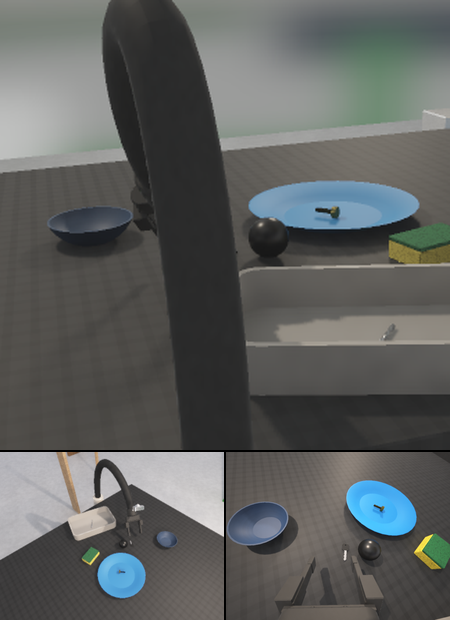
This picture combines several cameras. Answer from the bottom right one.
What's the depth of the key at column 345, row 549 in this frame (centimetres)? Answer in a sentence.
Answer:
From where the picture was taken, the key at column 345, row 549 is about 23.6 centimetres away.
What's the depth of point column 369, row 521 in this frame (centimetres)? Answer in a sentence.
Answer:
From where the picture was taken, point column 369, row 521 is about 28.5 centimetres away.
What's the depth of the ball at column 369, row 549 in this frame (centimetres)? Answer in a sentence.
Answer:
From where the picture was taken, the ball at column 369, row 549 is about 19.2 centimetres away.
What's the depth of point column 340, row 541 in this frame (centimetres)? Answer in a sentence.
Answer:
From where the picture was taken, point column 340, row 541 is about 24.8 centimetres away.
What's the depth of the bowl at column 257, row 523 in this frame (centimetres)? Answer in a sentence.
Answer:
From where the picture was taken, the bowl at column 257, row 523 is about 23.5 centimetres away.
